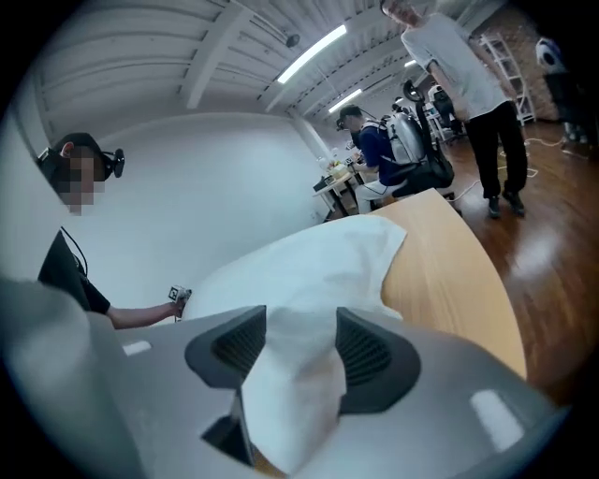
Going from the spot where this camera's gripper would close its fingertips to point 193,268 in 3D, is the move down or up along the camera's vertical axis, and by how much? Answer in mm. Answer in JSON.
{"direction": "down", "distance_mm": 220}

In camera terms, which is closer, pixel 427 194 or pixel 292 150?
pixel 427 194

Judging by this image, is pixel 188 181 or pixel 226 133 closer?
pixel 188 181

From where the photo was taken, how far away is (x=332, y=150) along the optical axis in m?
4.19

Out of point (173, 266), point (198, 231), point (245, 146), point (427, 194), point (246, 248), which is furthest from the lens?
point (245, 146)

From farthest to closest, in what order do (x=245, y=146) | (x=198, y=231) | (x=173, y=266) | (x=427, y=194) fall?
(x=245, y=146) > (x=198, y=231) > (x=173, y=266) > (x=427, y=194)

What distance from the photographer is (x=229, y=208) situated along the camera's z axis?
59.43 inches

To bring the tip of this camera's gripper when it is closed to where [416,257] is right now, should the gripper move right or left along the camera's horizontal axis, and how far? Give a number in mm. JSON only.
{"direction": "right", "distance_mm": 236}

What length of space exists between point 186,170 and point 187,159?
164mm

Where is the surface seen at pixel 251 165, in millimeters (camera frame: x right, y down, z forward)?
(-733, -1098, 1909)

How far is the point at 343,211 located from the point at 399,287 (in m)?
1.97

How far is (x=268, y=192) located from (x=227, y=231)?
90.7cm

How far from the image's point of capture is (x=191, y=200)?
1.20 metres

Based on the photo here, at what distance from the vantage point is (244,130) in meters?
1.98

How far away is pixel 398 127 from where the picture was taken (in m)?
0.84

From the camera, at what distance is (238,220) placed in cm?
155.1

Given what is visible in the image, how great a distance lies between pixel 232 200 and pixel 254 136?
1466mm

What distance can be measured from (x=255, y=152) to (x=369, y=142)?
178.3cm

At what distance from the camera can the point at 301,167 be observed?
2.96 metres

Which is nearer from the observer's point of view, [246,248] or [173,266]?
[173,266]

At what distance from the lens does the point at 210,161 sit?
4.702 ft

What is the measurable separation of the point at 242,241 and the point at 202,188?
0.75 m

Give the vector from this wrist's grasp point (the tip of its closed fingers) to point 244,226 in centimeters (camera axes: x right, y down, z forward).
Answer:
(-64.8, -19.1, 148.8)

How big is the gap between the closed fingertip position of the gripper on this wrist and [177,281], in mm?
1364

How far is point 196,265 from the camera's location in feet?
3.62

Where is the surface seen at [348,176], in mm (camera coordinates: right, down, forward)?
(549, -711, 1490)

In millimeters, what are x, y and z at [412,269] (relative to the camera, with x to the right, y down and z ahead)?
(208, 59, 220)
